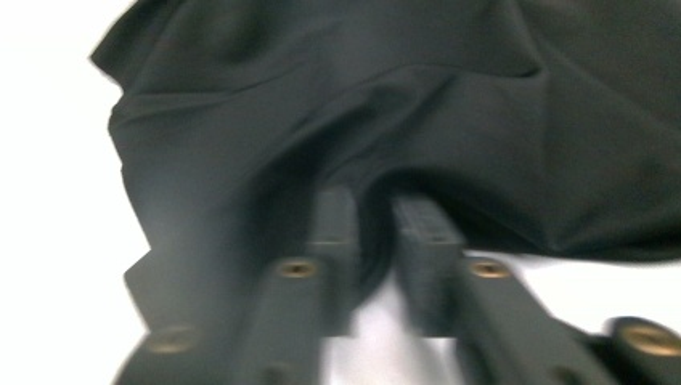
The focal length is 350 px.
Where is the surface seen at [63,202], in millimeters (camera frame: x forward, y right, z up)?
(140, -111, -4)

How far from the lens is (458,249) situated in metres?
0.071

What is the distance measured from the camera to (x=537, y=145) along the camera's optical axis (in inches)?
4.13

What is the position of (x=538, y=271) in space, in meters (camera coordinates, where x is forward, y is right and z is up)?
(0.090, 0.052, -0.021)

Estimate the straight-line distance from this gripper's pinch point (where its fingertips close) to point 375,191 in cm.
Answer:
1.5

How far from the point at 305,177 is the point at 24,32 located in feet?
0.669

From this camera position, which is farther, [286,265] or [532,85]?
[532,85]

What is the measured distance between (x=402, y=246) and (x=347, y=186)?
29mm

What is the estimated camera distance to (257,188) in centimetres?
11.6

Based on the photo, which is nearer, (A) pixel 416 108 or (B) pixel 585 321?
(B) pixel 585 321

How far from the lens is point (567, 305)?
0.288ft

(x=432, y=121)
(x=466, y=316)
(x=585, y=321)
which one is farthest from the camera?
(x=432, y=121)

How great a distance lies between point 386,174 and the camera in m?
0.101

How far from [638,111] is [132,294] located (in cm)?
16.8

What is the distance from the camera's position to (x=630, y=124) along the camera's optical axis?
111 millimetres

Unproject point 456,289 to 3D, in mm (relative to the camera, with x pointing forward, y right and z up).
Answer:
(68, 23, -19)

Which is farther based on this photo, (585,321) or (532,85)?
(532,85)

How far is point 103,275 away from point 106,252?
0.050 feet

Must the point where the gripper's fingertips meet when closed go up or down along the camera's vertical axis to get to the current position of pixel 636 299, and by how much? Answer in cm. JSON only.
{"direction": "down", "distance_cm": 2.1}

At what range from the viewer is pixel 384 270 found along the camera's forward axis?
0.300ft

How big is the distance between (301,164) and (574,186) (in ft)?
0.266

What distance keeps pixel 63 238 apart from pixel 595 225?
0.178 m

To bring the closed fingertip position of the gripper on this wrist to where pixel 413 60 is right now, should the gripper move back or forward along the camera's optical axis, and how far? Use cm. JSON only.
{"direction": "forward", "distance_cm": 2.9}

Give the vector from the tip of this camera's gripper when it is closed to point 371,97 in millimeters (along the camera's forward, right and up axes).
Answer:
(15, 3, 41)

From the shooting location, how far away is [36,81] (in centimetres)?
17.6

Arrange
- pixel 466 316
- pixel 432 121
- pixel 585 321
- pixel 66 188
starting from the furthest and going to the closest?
1. pixel 66 188
2. pixel 432 121
3. pixel 585 321
4. pixel 466 316

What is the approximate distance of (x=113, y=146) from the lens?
5.67 inches
